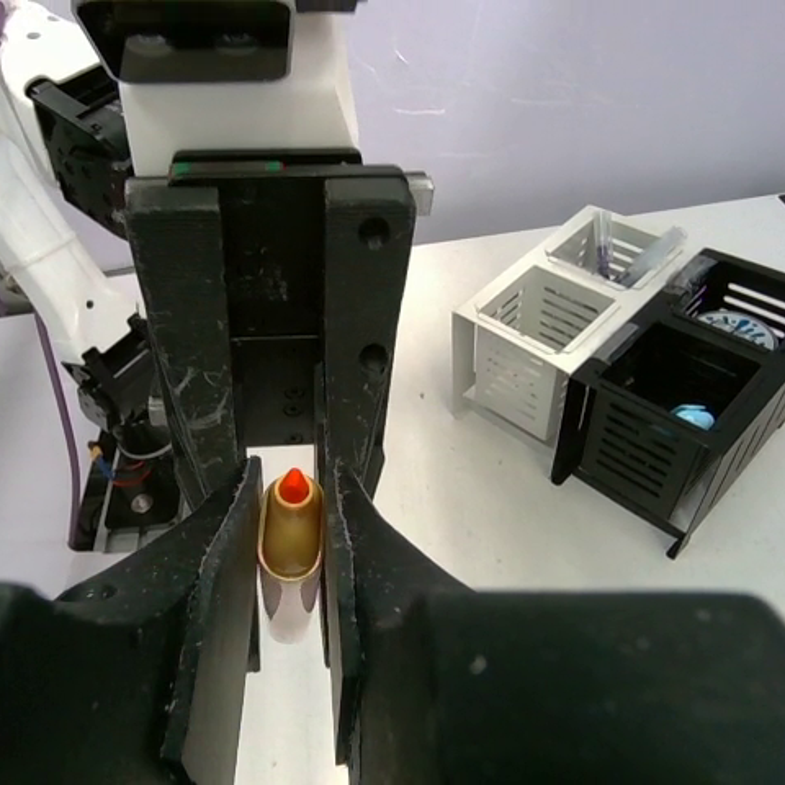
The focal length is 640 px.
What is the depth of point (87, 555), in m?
0.565
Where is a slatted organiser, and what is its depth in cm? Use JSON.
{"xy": [666, 466], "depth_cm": 43.8}
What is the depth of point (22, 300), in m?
0.836
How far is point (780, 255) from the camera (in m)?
0.681
